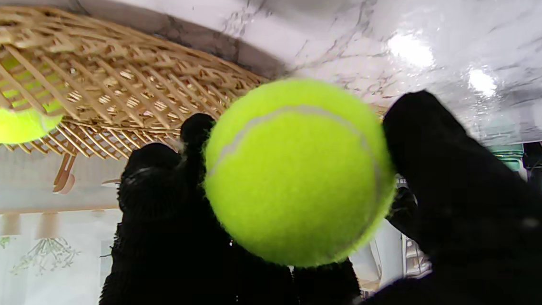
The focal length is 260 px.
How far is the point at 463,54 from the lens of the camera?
0.22 metres

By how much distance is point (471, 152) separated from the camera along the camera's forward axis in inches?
2.60

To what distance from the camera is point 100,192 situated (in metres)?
0.58

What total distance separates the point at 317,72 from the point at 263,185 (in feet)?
0.66

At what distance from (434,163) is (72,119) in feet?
1.13

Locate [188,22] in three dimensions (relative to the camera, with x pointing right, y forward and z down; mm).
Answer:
(-55, 171, -87)

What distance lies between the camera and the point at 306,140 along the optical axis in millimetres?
77

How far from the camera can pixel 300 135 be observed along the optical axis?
0.254ft

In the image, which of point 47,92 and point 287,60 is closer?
point 47,92

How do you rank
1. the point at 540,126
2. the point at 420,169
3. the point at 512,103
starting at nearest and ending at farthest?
the point at 420,169 → the point at 512,103 → the point at 540,126

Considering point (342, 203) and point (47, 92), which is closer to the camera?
point (342, 203)

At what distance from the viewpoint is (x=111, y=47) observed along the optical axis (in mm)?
147

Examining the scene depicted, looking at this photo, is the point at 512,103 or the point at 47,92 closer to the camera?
the point at 47,92

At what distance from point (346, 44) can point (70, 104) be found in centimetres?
18.9

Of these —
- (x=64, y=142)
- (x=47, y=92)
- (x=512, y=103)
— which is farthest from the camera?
(x=512, y=103)

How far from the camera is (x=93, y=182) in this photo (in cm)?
57.5

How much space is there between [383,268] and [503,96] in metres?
1.20

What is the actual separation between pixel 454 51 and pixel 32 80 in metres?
0.30

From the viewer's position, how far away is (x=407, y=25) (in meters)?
0.18

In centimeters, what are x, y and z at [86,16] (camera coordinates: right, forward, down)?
(-11.6, 15.7, -8.5)

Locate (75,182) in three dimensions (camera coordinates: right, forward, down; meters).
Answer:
(-0.428, 0.553, 0.066)

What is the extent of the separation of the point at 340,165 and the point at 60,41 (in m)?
0.16

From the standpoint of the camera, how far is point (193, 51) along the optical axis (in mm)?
192
